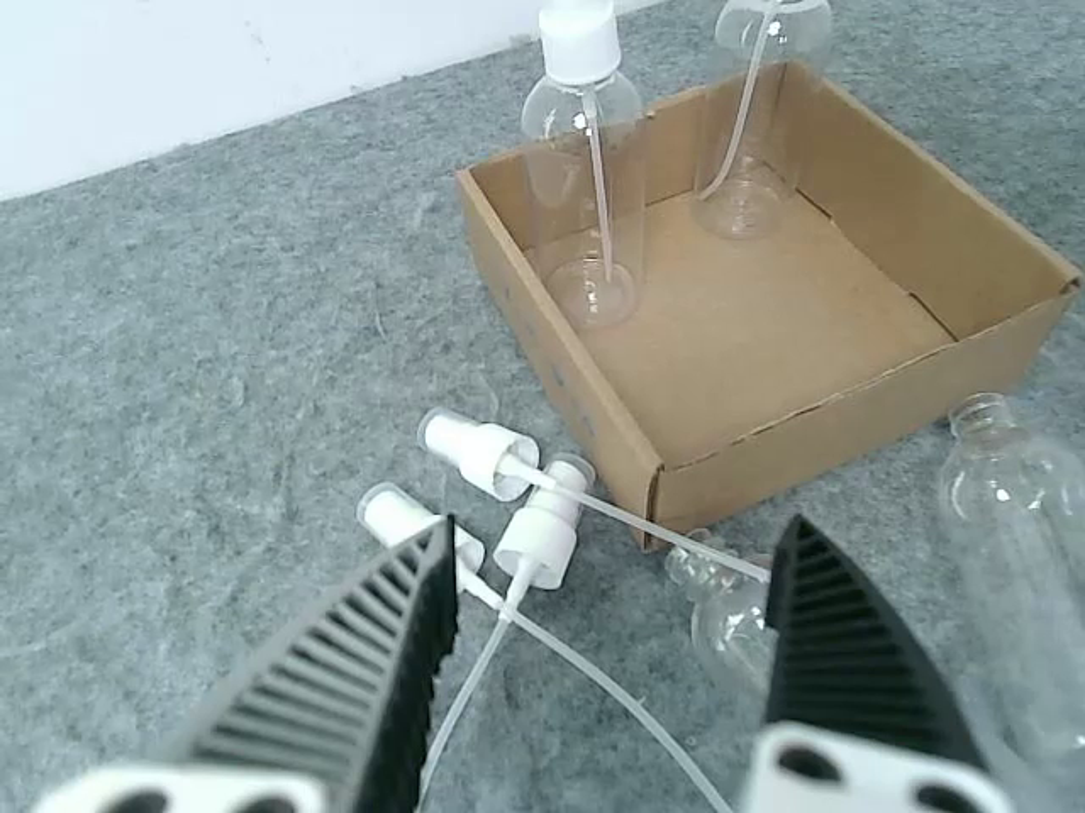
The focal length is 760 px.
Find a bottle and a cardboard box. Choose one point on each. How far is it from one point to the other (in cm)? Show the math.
Bottle: at (582, 119), depth ≈ 24.0 cm
Cardboard box: at (777, 356), depth ≈ 29.5 cm
Offset across the image ≈ 10.5 cm
Depth offset = 29.5 − 24.0 = 5.5 cm
Straight-line distance = √(offset across the image² + depth offset²) = √(10.5² + 5.5²) = 11.9 cm
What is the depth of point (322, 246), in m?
0.347
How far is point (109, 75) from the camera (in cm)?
38.3
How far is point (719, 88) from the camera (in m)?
0.300
